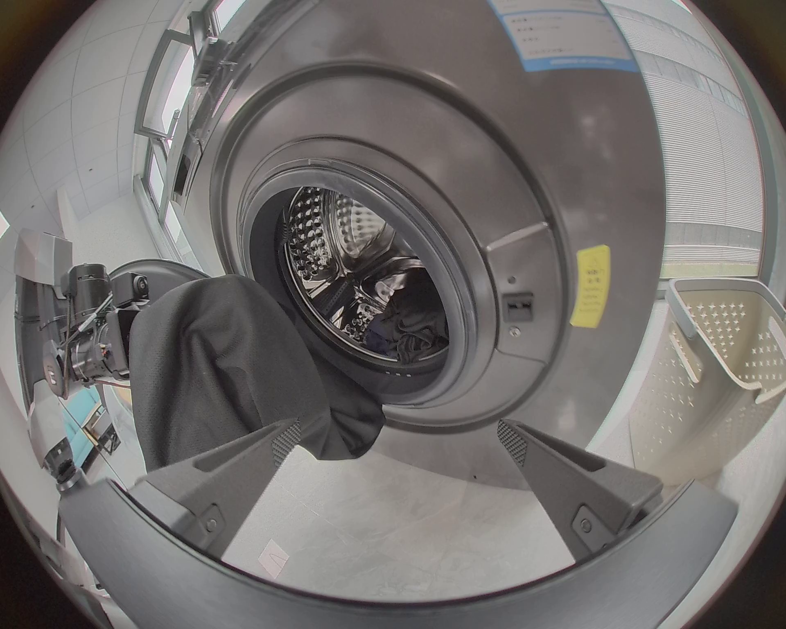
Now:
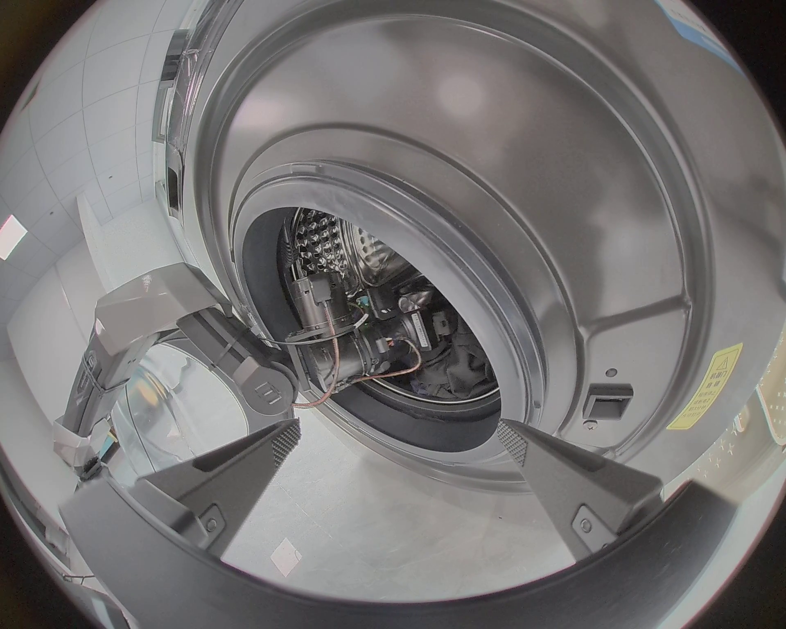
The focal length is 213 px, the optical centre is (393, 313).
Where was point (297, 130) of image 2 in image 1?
[315, 138]
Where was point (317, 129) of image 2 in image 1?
[329, 139]
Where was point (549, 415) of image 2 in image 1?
[483, 326]
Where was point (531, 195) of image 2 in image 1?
[444, 178]
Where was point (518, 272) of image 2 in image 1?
[442, 220]
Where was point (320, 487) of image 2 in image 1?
[304, 468]
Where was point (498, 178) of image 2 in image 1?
[428, 170]
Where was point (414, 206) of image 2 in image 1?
[385, 186]
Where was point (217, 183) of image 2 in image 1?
[233, 169]
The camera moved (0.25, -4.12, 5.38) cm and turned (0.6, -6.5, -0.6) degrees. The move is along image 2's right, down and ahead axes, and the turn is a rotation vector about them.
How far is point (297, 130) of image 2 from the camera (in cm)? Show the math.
In image 1: (315, 138)
Lens distortion: too large to triangulate
Depth ~ 7.2 cm
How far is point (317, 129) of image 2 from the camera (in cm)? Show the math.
In image 1: (329, 139)
Lens distortion: too large to triangulate
Depth ~ 6.7 cm
